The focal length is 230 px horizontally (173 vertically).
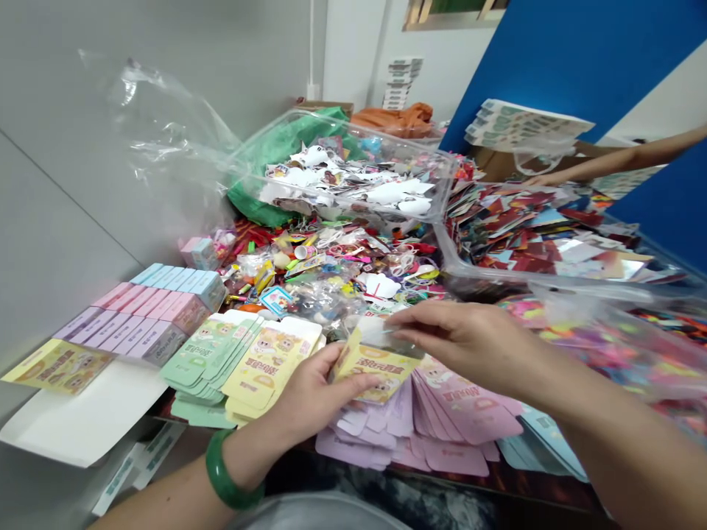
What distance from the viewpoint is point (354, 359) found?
0.230m

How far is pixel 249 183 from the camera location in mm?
530

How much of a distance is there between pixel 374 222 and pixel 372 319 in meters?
0.347

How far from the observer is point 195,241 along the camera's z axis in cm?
44.2

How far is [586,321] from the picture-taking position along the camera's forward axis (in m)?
0.346

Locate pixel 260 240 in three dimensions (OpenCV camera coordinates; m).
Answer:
(-0.244, -0.086, 0.569)

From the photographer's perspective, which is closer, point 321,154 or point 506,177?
point 321,154

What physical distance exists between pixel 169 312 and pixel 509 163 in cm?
122.6

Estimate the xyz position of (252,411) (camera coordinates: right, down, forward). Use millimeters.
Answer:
(-118, 230, 244)

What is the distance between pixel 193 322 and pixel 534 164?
1.193 meters

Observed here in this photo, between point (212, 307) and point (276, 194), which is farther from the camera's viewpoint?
point (276, 194)

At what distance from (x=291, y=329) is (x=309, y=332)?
0.027m

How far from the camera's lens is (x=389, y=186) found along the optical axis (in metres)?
0.524

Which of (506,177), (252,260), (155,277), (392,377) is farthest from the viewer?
(506,177)

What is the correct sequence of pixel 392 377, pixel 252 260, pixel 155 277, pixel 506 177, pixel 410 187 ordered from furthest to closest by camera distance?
1. pixel 506 177
2. pixel 410 187
3. pixel 252 260
4. pixel 155 277
5. pixel 392 377

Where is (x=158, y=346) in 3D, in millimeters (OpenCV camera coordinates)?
(-257, 144, 252)

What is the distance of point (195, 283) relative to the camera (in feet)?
1.114

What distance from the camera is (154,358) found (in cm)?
24.7

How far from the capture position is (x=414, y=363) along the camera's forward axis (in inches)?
9.44

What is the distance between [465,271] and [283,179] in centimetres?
47.5

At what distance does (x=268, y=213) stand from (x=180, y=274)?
326 millimetres

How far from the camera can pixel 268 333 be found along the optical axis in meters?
0.316
